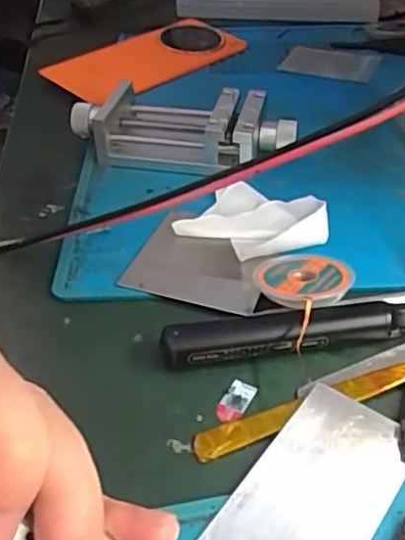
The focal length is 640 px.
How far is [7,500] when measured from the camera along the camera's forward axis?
141 millimetres

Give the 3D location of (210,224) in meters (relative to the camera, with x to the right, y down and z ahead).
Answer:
(0.005, -0.024, 0.336)

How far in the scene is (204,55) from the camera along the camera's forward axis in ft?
1.67

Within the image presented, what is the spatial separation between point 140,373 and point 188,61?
1.052ft

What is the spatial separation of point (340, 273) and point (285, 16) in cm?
37.2

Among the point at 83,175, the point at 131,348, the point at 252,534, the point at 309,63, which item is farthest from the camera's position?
the point at 309,63

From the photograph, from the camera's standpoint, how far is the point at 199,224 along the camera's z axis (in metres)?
0.33

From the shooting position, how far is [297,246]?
31.8 centimetres

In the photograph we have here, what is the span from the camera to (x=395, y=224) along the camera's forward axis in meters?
0.34

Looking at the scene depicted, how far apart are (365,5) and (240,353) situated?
1.385ft

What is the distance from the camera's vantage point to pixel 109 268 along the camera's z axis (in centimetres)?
31.8

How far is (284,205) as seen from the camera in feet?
1.14

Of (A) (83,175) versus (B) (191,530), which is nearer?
(B) (191,530)

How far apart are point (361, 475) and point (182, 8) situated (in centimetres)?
48.9

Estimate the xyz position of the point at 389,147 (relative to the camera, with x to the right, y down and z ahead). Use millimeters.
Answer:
(116, -76, 384)

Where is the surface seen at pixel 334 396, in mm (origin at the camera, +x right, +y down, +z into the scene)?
(52, 50, 252)

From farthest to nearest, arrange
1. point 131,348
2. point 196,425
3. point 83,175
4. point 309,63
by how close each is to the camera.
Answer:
1. point 309,63
2. point 83,175
3. point 131,348
4. point 196,425

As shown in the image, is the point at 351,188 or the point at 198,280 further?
the point at 351,188

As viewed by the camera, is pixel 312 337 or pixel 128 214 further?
pixel 128 214

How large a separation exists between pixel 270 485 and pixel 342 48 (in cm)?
41.0

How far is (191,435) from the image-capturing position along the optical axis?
24.7 centimetres

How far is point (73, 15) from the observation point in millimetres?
573

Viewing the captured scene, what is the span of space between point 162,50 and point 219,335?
1.104 ft
